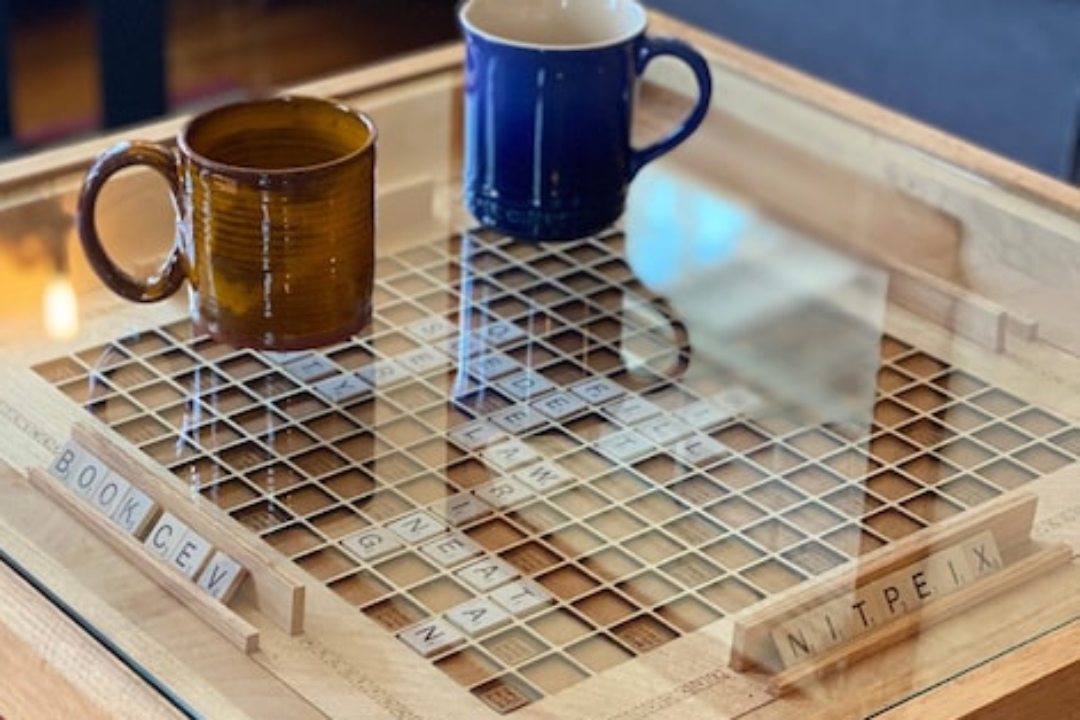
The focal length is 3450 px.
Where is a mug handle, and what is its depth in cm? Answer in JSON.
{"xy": [90, 225], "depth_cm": 143.0}
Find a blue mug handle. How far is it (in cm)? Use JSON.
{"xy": [700, 99], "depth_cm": 153.7}
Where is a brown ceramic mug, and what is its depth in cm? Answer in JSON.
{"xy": [257, 221], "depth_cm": 138.9}
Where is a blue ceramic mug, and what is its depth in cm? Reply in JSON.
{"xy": [558, 106], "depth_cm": 148.7}
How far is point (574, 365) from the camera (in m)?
1.45
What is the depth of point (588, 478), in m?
1.37
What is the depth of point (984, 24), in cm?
216.6
